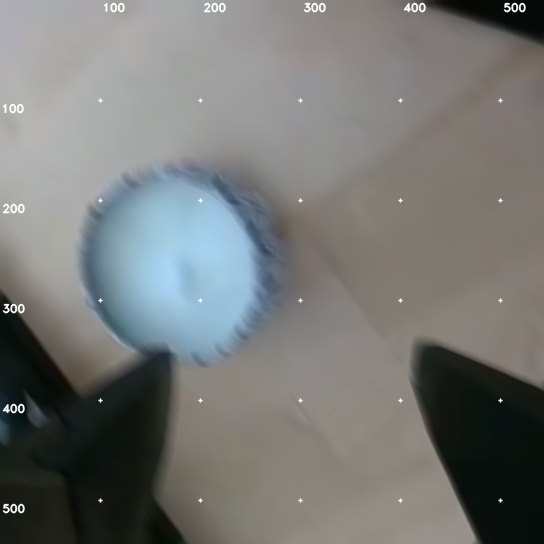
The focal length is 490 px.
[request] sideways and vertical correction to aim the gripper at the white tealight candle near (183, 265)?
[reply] Left 2.8 cm, then up 0.9 cm.
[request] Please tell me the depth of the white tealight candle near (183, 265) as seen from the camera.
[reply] 14.6 cm.
